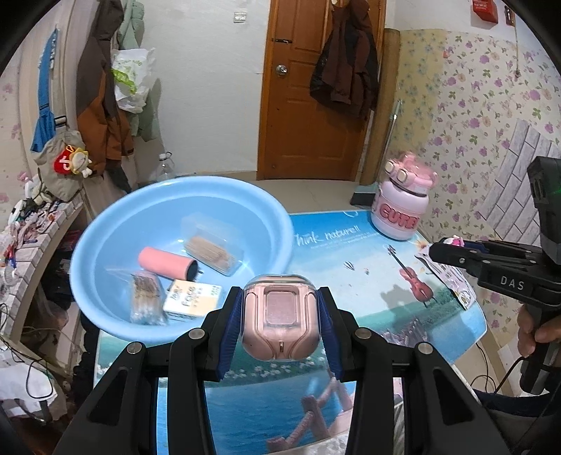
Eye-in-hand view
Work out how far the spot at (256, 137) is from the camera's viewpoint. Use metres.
1.470 m.
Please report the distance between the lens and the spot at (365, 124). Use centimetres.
151.0 cm.
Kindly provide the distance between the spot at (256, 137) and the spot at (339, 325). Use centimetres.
160.6 cm.
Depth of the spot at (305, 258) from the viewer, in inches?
12.6 in.
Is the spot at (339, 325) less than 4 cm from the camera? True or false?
False.
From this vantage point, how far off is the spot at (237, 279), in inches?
10.8 in.
